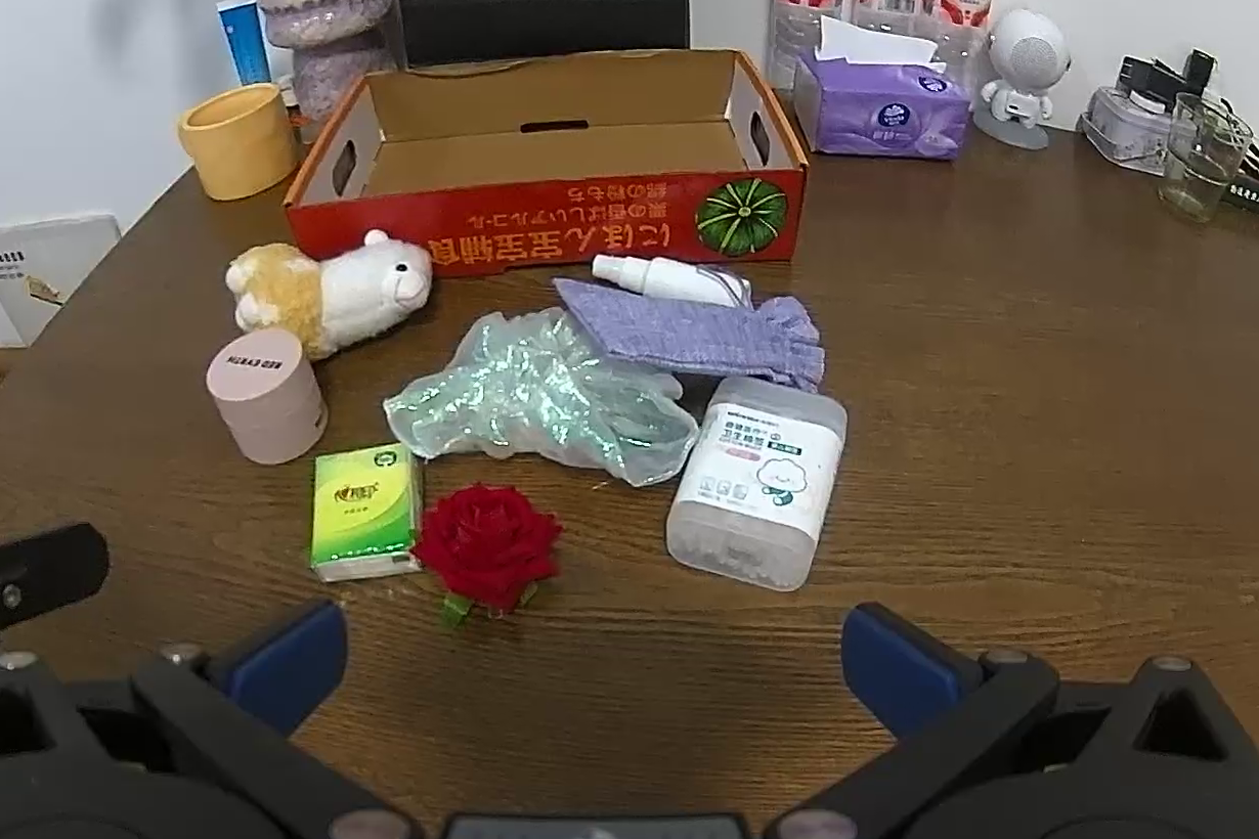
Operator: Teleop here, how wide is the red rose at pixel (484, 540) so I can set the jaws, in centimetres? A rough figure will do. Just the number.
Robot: 5
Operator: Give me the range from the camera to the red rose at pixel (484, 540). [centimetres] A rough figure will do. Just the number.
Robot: 31
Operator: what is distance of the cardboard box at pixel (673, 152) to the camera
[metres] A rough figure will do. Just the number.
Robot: 0.60
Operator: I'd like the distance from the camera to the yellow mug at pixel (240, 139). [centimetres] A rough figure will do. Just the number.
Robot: 57
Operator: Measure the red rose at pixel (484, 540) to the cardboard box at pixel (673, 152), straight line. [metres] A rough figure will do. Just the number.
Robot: 0.41
